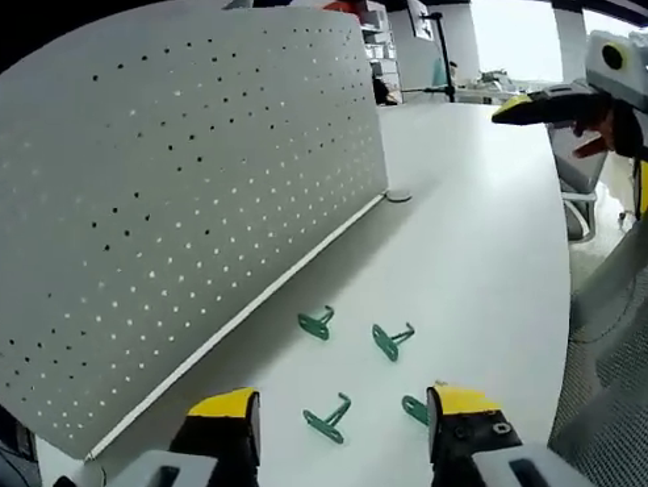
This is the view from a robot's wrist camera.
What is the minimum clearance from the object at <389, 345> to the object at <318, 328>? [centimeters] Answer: 4.8 centimeters
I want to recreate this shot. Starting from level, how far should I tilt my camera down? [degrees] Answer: 32°
